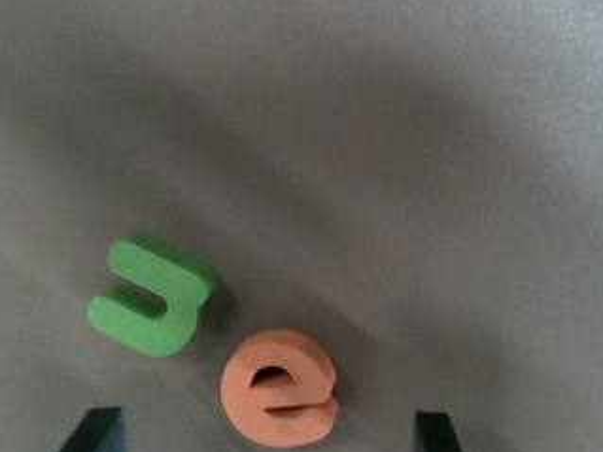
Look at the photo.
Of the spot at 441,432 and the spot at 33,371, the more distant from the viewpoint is the spot at 33,371.
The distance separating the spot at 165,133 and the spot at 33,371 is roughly 7.0 cm.
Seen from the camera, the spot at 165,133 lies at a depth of 16.3 cm.
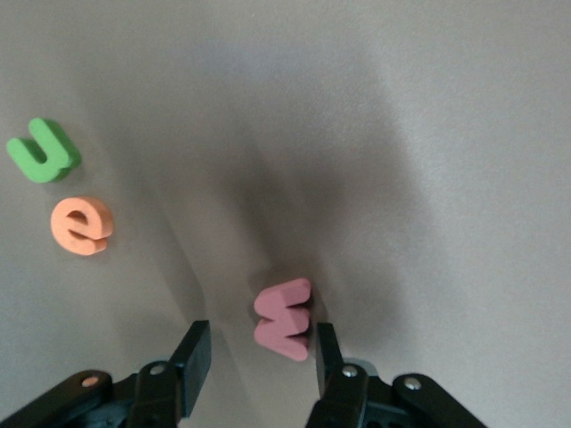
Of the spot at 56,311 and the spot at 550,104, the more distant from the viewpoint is the spot at 56,311.
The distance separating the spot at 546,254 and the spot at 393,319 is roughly 6.8 cm.
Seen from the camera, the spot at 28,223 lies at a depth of 16.4 cm.
